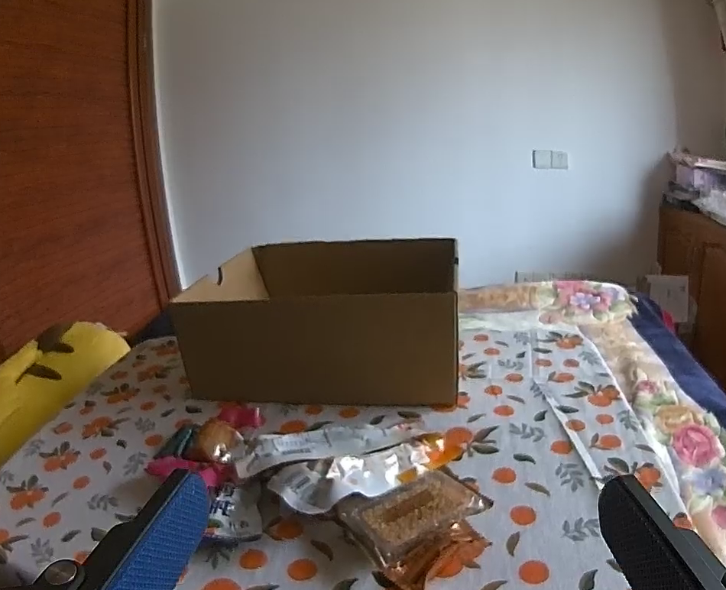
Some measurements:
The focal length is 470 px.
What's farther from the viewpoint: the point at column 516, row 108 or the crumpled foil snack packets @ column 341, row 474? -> the point at column 516, row 108
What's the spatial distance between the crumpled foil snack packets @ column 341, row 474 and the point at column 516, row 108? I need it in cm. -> about 208 centimetres
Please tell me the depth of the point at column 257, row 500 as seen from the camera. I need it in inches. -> about 14 inches
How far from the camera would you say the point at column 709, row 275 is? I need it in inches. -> about 61 inches
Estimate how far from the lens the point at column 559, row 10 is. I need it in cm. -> about 180 centimetres
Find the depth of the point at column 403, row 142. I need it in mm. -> about 2133 millimetres
